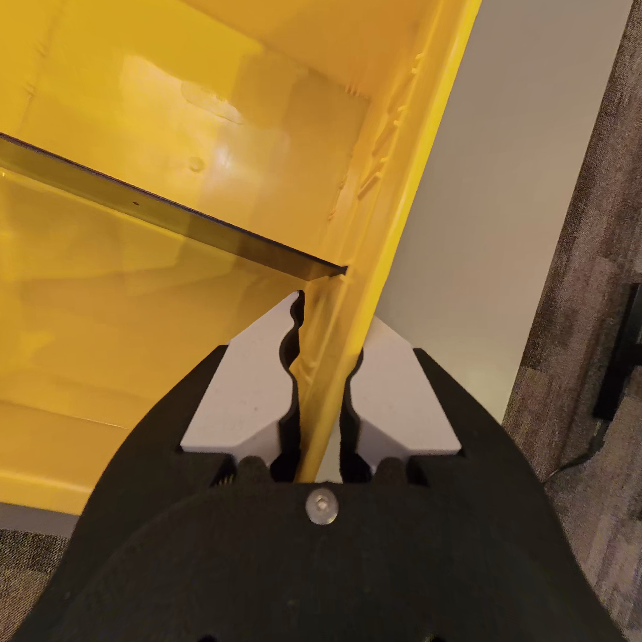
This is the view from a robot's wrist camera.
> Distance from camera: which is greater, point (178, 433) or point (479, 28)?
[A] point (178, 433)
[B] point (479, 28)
B
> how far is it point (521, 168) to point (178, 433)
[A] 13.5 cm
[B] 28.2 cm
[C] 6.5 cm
B
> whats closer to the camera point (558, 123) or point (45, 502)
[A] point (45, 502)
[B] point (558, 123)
A
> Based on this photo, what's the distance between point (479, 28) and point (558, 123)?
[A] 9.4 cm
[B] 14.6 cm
A
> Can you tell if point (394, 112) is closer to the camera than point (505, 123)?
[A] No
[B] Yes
B
